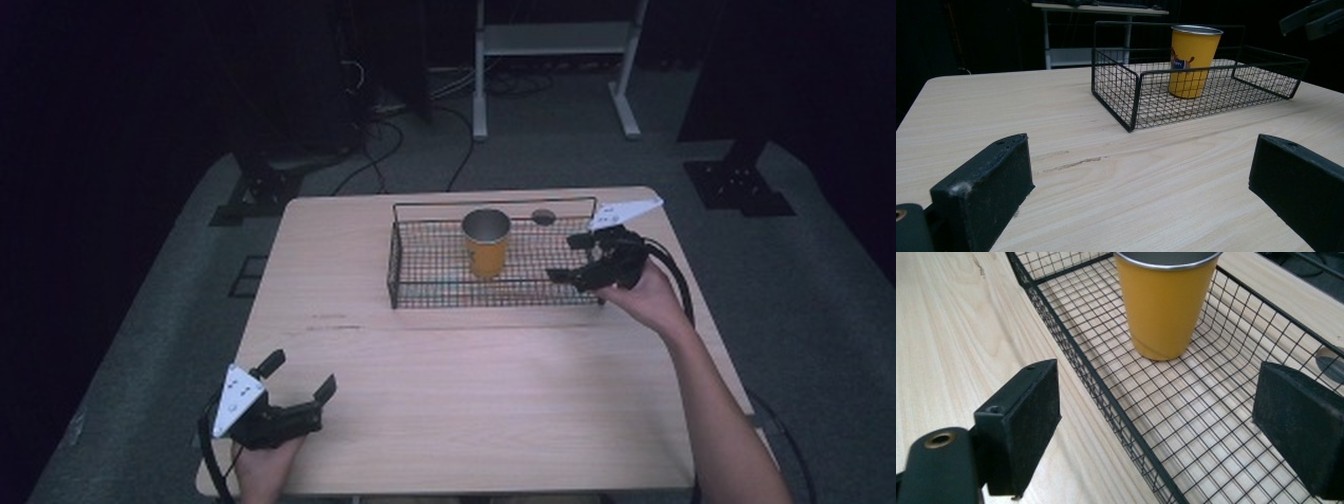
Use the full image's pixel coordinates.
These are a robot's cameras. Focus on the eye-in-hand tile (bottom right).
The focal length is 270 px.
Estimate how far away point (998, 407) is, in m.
0.061
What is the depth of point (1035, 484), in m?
0.199
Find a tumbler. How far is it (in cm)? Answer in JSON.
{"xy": [1167, 281], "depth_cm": 17.7}
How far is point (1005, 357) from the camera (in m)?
0.271
